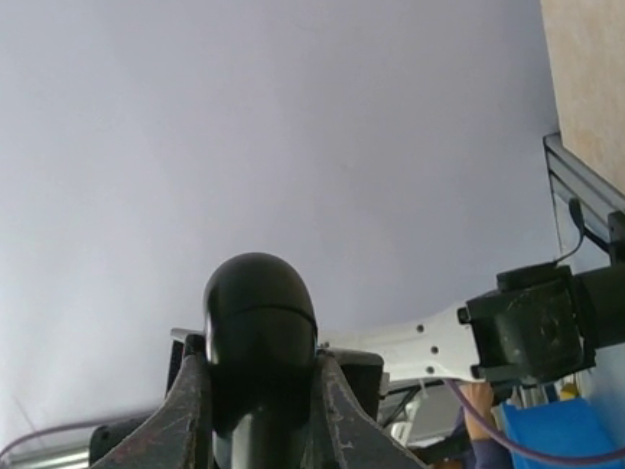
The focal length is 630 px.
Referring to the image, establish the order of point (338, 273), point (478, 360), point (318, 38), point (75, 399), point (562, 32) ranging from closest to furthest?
point (478, 360)
point (562, 32)
point (318, 38)
point (338, 273)
point (75, 399)

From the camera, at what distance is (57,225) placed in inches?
32.58

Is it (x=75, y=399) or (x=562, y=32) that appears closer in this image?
(x=562, y=32)

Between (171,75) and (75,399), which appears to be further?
(75,399)

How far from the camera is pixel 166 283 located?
0.857m

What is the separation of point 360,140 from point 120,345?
457mm

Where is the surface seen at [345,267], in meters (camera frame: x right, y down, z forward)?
(0.044, 0.046, 0.840)

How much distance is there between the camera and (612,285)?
484 millimetres

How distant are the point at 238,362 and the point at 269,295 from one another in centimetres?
1.6

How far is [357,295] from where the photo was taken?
85.5cm

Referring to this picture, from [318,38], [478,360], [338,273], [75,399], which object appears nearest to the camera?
[478,360]

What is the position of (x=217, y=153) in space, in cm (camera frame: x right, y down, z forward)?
(-11.9, -9.9, 78.2)

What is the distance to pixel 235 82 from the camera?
2.456 feet

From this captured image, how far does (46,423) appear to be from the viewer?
3.157 ft

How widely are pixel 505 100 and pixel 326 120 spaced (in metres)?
0.210

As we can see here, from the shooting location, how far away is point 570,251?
769 mm

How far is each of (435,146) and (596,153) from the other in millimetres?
209

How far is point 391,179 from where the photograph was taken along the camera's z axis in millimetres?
791

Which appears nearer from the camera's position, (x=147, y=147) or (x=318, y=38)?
(x=318, y=38)

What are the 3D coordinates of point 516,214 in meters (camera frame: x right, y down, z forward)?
(0.257, -0.024, 0.804)

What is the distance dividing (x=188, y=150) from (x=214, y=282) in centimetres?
66.4

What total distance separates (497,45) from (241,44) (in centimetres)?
29.0

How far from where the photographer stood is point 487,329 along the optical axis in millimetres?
493
